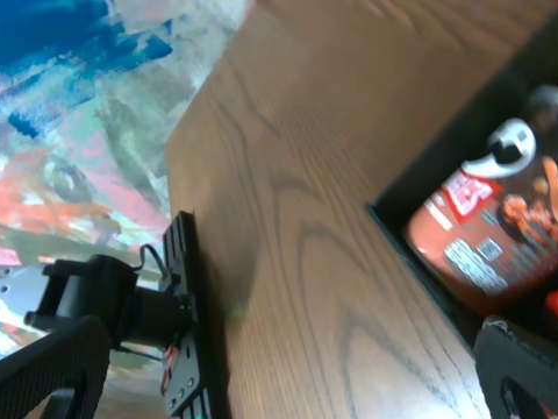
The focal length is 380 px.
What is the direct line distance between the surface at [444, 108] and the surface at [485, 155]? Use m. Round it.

Just about 0.13 metres.

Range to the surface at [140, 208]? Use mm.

About 1052 millimetres.

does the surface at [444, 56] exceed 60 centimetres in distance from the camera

No

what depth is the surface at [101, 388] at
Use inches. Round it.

That's 4 inches.

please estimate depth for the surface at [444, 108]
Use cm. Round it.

It's 30 centimetres away.

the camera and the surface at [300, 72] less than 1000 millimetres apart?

Yes

